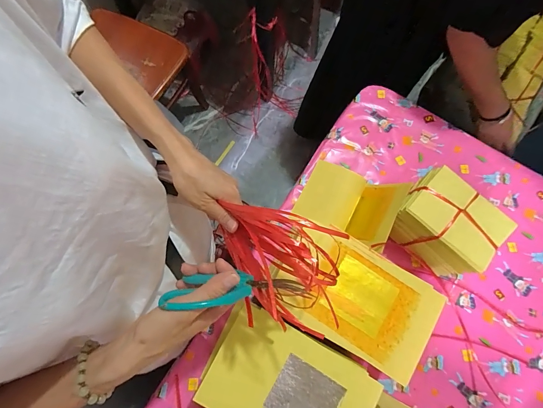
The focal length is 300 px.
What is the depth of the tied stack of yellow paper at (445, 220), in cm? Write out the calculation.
Endpoints: (407, 193), (492, 260)
Real size ~ 20.8 cm
Size in the image = sqrt((492 - 407)**2 + (260 - 193)**2) = 108 px
Depth = focal length * real size / size in the image = 300 * 20.8 / 108 = 57.8 cm
